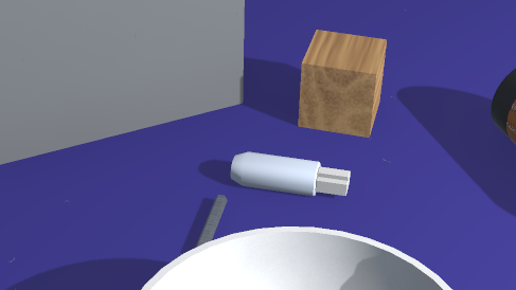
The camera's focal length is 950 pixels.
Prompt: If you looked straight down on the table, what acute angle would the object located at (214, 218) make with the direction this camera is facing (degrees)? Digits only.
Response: 11

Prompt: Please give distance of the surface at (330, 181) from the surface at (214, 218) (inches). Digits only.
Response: 2.3

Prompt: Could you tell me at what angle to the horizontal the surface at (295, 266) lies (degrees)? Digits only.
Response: 70

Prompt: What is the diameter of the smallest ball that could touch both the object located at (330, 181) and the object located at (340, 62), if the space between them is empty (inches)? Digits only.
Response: 1.8

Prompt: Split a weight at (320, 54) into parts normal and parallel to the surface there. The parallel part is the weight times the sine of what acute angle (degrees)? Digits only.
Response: 0

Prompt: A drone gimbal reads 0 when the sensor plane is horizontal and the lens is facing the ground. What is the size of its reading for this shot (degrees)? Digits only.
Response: 56

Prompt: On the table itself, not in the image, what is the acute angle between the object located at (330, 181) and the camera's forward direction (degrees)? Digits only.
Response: 79

